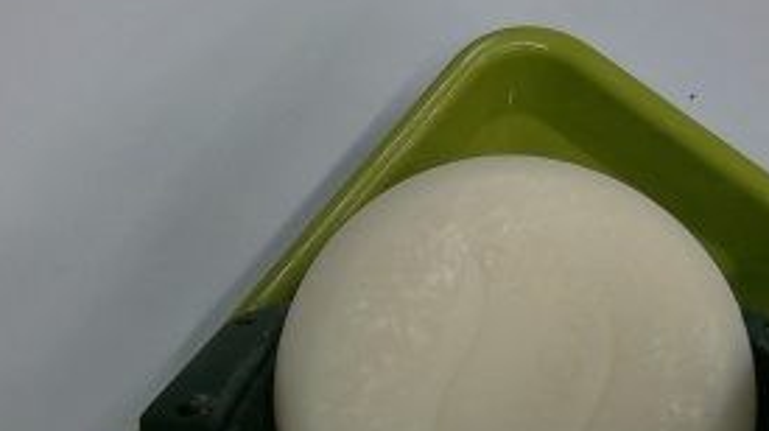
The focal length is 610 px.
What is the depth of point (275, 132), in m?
0.163
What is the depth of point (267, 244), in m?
0.156
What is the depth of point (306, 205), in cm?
15.9
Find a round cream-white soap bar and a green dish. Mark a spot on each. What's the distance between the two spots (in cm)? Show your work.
Round cream-white soap bar: at (515, 396), depth ≈ 7.4 cm
Green dish: at (532, 96), depth ≈ 14.4 cm
Offset across the image ≈ 6.2 cm
Depth offset = 14.4 − 7.4 = 7.0 cm
Total distance = √(offset across the image² + depth offset²) = √(6.2² + 7.0²) = 9.4 cm
